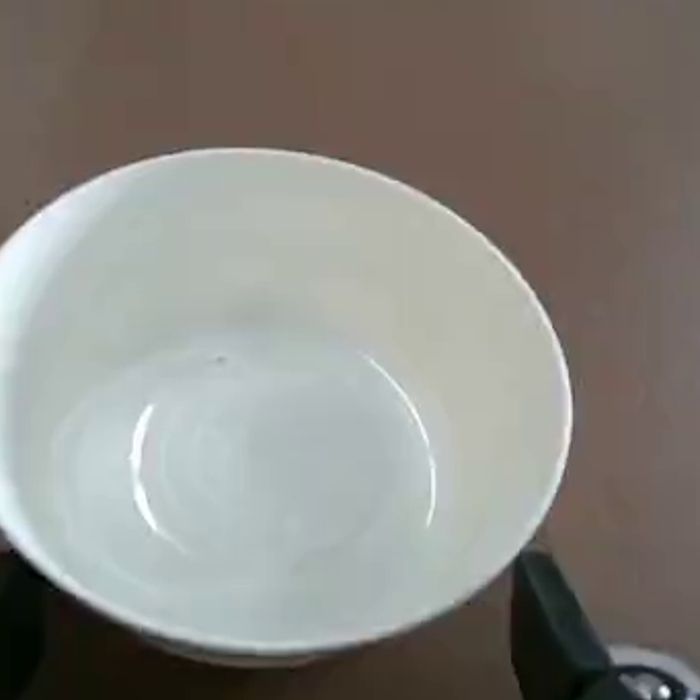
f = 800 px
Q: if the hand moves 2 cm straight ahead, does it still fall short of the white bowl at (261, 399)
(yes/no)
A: yes
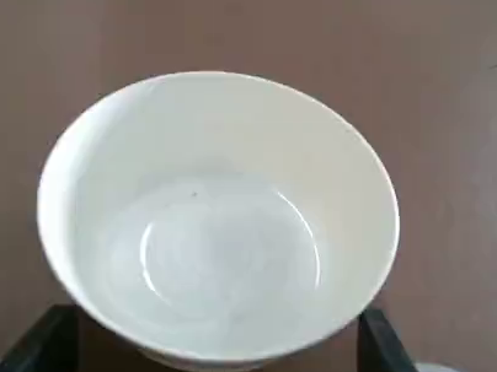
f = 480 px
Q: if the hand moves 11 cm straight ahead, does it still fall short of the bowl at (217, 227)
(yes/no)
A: no
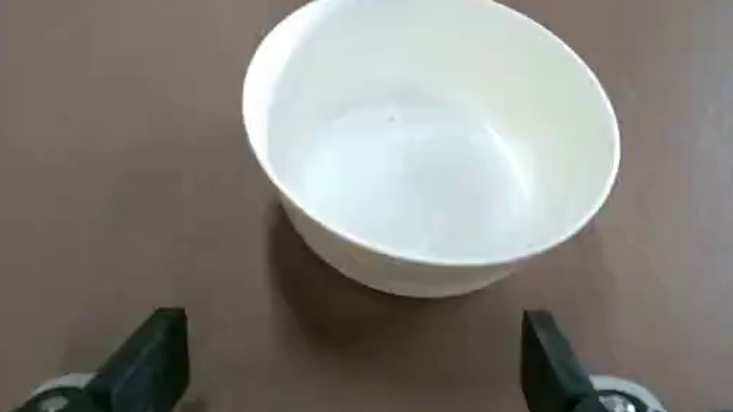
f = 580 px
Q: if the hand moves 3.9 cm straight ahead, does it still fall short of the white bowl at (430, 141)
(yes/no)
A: yes
